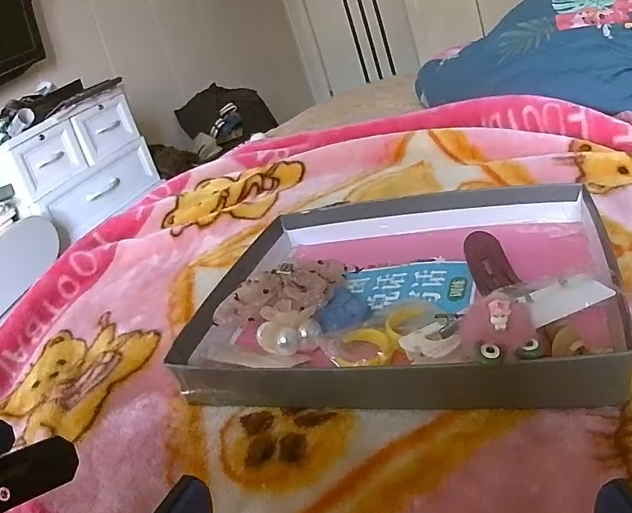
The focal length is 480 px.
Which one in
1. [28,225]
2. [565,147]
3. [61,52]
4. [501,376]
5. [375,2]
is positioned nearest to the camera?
[501,376]

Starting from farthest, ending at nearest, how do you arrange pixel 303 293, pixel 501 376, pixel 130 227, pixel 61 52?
pixel 61 52 → pixel 130 227 → pixel 303 293 → pixel 501 376

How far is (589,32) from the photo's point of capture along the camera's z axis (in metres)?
0.52

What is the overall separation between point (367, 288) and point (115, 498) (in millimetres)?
250

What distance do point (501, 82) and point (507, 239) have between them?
359 mm

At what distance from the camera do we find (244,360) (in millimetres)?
320

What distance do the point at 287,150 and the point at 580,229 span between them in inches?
22.84

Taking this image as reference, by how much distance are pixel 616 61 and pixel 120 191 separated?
1.54 m

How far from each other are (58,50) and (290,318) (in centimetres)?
198.0

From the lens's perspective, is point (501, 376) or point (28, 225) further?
point (28, 225)

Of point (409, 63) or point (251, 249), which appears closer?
point (251, 249)

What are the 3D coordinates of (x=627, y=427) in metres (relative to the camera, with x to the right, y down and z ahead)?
(0.157, 0.082, 0.191)

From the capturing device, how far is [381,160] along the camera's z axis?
669 millimetres

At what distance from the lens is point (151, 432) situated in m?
0.31

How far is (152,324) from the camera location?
46.2 centimetres

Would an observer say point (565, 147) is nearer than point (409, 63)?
Yes

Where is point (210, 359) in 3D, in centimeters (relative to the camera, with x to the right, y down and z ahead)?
(-7.8, 7.2, 33.4)

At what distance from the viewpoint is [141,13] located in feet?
6.82

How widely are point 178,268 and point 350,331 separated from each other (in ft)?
1.04

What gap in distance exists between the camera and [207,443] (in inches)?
11.39

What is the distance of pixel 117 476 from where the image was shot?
285 mm

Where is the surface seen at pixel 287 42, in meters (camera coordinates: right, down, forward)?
(-0.270, -1.601, 3.299)

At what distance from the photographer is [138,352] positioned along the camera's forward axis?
429 millimetres
